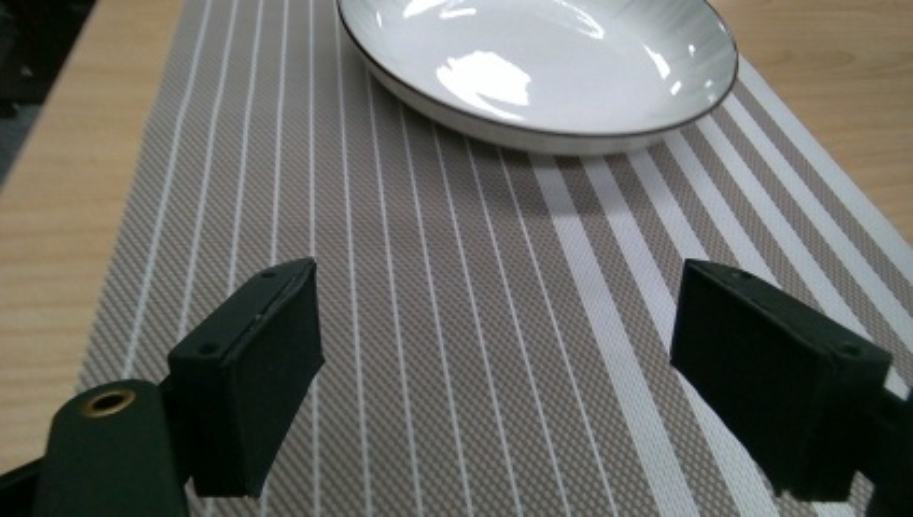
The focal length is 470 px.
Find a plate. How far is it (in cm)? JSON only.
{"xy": [539, 65], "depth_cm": 23.7}
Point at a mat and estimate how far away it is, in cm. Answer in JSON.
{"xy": [431, 356], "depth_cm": 14.3}
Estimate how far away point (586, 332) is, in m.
0.153
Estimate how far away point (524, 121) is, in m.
0.210
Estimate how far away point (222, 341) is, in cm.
6.4
